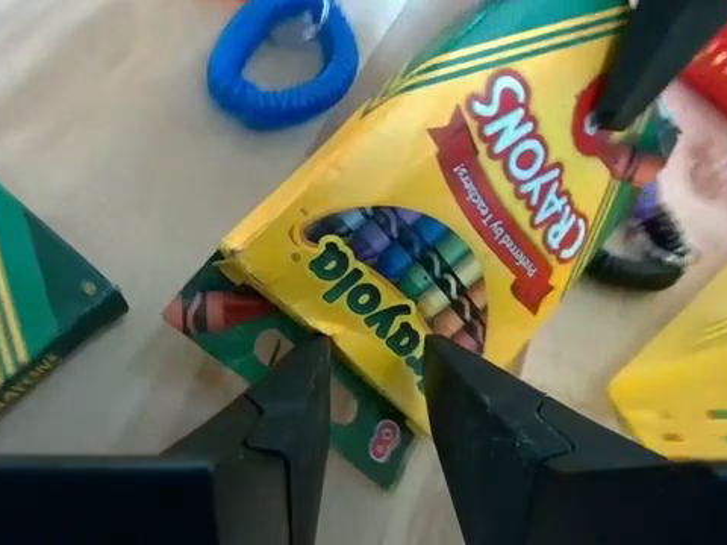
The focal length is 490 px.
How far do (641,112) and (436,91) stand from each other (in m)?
0.048

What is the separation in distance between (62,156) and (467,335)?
10.6 centimetres

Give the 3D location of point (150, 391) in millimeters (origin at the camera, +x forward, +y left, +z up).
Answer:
(104, 47, -26)

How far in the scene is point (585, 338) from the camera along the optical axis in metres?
0.162

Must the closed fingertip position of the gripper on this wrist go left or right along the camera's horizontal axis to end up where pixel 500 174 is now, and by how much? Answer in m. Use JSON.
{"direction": "right", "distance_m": 0.026}

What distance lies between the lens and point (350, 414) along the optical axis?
0.111 metres

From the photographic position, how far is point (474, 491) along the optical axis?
0.078 meters

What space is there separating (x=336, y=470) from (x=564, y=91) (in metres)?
0.099

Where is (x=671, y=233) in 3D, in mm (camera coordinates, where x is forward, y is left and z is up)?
(185, -112, 14)

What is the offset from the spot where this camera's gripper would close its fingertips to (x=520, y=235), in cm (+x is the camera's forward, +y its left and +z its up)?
(0.3, -3.2, 2.8)

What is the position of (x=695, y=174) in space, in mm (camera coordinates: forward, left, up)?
(228, -148, 44)

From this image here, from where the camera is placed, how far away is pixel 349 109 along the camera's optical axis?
158 mm

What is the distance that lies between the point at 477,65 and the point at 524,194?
0.096 feet

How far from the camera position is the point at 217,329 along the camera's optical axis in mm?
98

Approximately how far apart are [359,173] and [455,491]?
0.062 meters

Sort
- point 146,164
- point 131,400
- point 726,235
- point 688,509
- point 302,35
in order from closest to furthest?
point 688,509 → point 131,400 → point 146,164 → point 302,35 → point 726,235

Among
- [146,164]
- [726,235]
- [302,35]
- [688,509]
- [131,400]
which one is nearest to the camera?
[688,509]

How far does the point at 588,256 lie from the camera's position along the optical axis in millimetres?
125

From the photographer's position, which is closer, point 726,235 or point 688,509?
point 688,509

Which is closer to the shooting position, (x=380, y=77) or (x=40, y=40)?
(x=40, y=40)

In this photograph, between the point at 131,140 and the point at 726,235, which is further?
the point at 726,235

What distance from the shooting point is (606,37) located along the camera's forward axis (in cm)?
10.9

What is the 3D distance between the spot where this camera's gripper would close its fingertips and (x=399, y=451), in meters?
0.025

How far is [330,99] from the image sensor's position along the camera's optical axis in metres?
0.150

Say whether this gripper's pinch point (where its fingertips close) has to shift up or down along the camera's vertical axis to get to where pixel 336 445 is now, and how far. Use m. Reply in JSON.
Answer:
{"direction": "down", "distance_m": 0.019}

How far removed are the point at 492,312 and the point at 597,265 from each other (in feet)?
0.240

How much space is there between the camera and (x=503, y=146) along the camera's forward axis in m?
0.106
